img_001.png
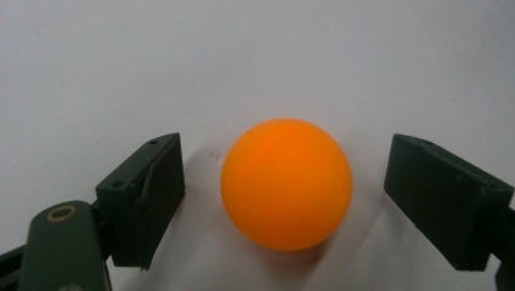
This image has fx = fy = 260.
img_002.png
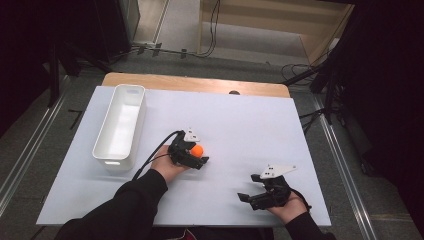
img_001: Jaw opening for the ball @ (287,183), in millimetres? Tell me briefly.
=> Just about 37 millimeters.
